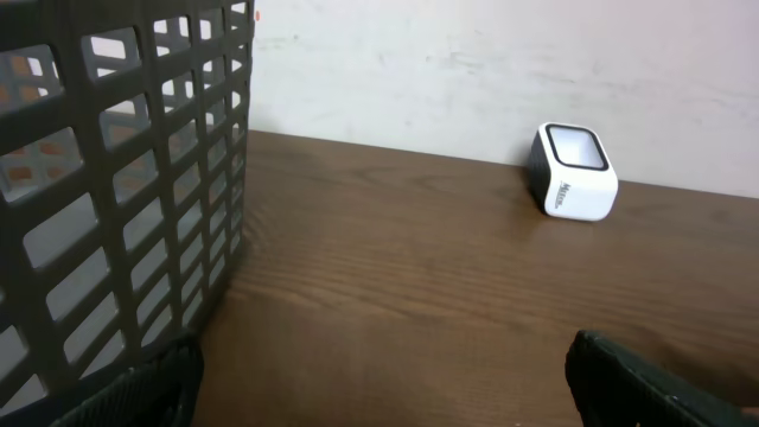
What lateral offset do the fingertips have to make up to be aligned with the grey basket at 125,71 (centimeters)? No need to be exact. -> 9 to the left
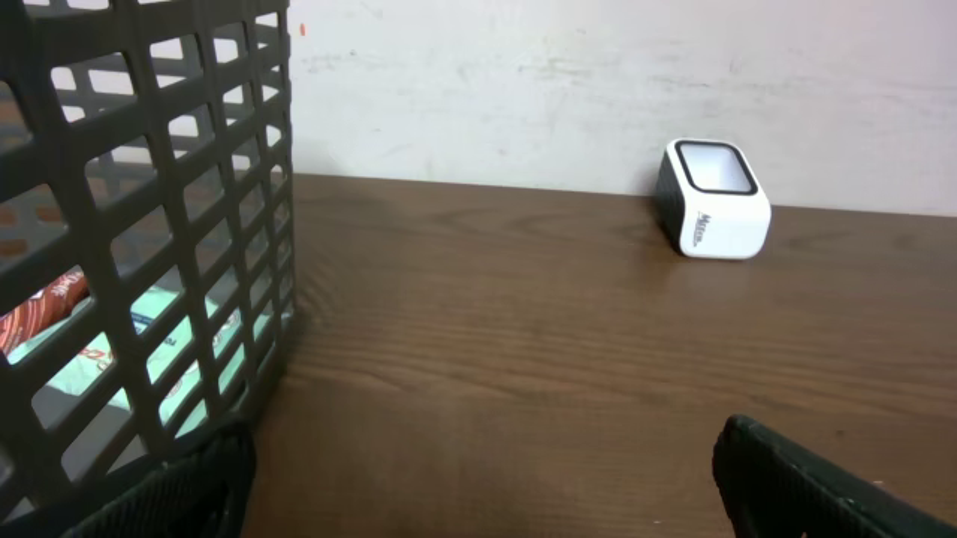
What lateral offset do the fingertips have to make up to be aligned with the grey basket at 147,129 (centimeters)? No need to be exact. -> 10 to the left
